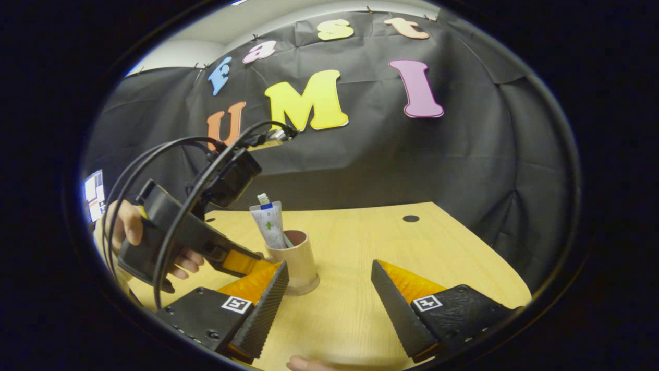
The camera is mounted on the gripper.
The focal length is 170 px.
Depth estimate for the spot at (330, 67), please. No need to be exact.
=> roughly 0.55 meters
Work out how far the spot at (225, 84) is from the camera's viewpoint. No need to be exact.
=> roughly 0.69 meters
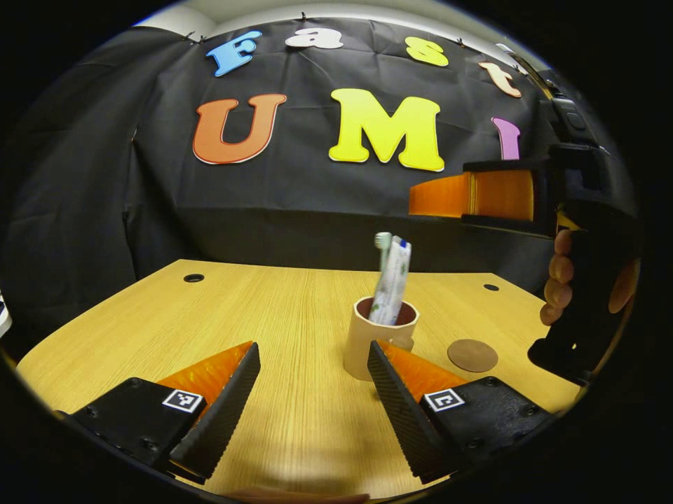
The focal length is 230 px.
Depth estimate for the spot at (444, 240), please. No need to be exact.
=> roughly 0.64 meters
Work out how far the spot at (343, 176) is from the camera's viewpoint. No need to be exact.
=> roughly 0.58 meters
